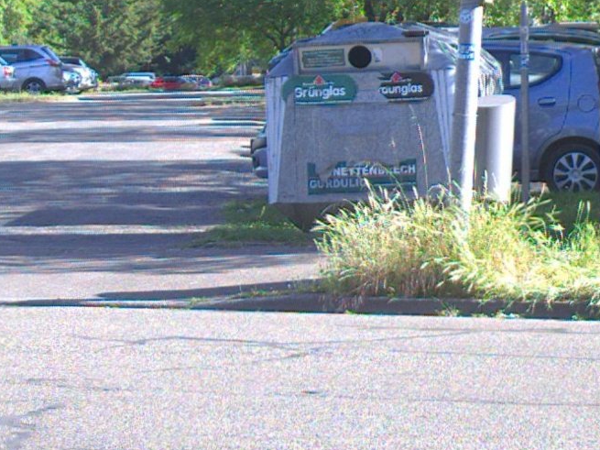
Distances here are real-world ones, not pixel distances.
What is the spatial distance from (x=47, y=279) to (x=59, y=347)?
17.5 feet

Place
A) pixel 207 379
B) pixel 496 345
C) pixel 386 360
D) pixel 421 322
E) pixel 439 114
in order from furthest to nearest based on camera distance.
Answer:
pixel 439 114 → pixel 421 322 → pixel 496 345 → pixel 386 360 → pixel 207 379

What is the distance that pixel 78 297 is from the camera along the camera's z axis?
2099cm

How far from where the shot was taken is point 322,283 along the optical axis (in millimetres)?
20561

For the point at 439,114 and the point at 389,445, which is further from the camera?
the point at 439,114

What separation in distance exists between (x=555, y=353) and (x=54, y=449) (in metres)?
4.99

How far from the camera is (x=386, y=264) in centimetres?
2016

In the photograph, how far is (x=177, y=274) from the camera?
22.0m

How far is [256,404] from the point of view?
1366cm

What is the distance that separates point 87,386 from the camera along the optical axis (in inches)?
572

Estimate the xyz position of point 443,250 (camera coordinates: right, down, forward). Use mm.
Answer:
(921, 164, 20112)

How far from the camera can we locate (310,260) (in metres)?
22.4

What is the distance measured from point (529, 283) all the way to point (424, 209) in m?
1.06

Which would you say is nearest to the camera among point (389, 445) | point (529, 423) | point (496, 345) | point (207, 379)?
point (389, 445)

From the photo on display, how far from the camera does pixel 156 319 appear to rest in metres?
19.4

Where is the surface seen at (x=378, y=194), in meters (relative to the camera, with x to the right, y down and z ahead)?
(0.59, -0.23, 23.65)

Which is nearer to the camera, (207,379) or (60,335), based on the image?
(207,379)

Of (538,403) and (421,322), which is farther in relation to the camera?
(421,322)

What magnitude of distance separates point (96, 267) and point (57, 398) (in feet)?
28.7

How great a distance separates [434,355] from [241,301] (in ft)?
13.8

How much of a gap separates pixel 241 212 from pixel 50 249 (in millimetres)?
3221

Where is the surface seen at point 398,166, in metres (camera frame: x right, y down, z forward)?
(0.75, -0.44, 23.59)

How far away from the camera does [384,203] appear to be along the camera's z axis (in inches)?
808
